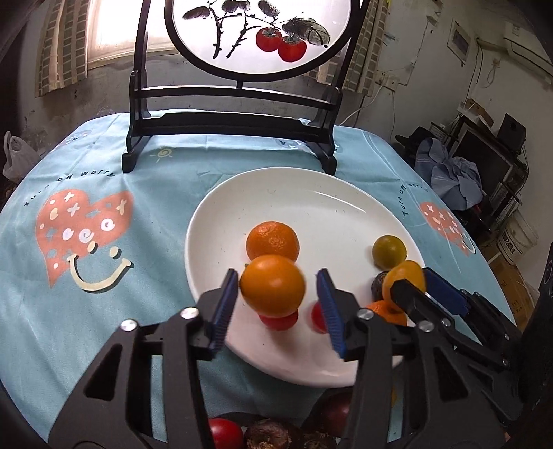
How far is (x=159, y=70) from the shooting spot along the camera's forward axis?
0.641 metres

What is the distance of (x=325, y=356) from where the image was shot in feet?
0.461

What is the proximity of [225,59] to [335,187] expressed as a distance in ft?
0.862

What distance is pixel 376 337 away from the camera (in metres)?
0.062

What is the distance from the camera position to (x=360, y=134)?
552 mm

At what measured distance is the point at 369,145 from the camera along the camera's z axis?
1.668 ft

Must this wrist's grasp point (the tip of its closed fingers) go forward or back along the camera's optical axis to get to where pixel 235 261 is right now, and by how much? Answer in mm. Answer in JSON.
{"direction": "forward", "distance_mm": 60}

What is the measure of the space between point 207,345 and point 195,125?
1.113ft

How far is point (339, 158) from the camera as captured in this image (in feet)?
1.329

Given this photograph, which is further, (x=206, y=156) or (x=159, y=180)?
(x=206, y=156)

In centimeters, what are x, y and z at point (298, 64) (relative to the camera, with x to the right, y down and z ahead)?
(3.4, -23.9, 26.5)

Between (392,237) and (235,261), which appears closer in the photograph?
(235,261)

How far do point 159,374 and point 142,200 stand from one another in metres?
0.186

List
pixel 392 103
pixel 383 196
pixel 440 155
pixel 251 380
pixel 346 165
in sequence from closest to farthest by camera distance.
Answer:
pixel 251 380, pixel 383 196, pixel 346 165, pixel 440 155, pixel 392 103

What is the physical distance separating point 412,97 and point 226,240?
53.94 inches

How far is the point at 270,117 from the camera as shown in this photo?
34.3cm

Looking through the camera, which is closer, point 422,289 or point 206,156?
point 422,289

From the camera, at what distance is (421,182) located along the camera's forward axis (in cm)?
42.4

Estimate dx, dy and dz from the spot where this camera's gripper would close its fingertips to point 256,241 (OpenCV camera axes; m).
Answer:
(-0.016, -0.017, 0.039)

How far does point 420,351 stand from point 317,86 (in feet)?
3.477

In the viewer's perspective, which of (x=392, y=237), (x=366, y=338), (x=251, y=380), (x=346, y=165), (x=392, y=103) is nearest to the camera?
(x=366, y=338)

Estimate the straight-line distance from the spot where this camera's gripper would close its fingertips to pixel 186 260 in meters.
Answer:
0.069

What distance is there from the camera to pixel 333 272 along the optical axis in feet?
0.678

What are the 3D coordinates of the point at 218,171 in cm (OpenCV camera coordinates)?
(-8.0, -6.6, 28.3)

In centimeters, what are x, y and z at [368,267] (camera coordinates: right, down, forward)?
(10.4, 5.5, 22.0)

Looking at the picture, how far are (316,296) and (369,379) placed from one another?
0.140 metres

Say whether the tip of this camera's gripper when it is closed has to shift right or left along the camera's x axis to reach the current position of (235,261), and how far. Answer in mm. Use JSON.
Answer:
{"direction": "left", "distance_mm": 38}
